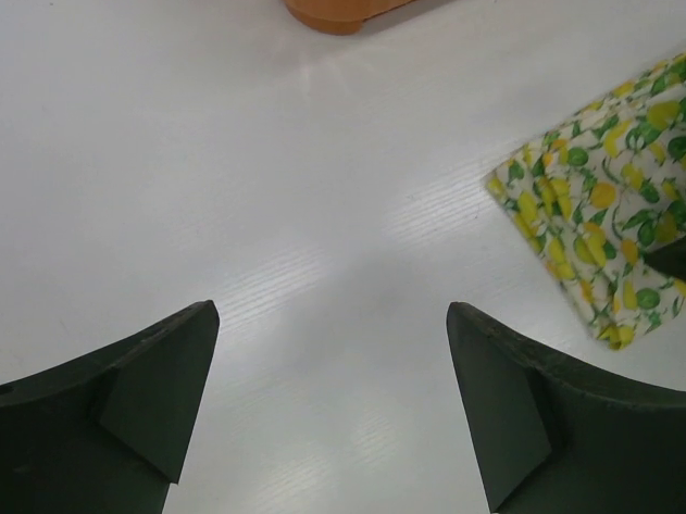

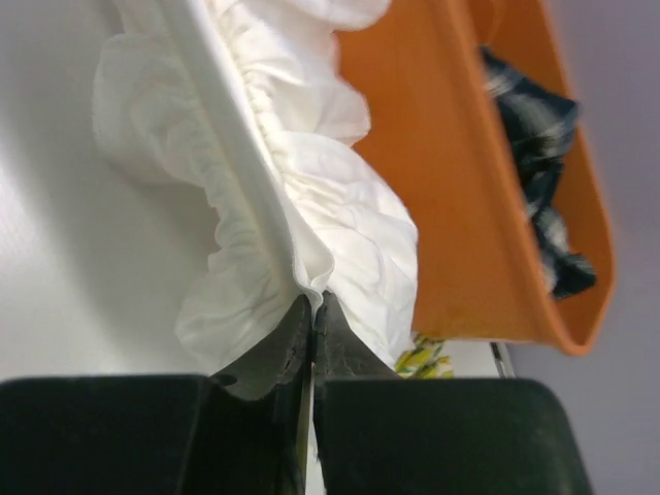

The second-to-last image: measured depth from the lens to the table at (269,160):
13.7 in
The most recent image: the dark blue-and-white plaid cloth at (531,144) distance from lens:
17.7 in
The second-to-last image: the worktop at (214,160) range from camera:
13.6 in
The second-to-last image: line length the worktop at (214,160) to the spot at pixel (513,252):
10.1 in
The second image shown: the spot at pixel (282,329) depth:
4.2 in
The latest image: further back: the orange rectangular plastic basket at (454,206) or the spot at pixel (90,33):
The orange rectangular plastic basket at (454,206)
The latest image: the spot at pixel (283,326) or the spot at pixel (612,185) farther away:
The spot at pixel (612,185)
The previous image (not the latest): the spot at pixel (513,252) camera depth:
13.7 in
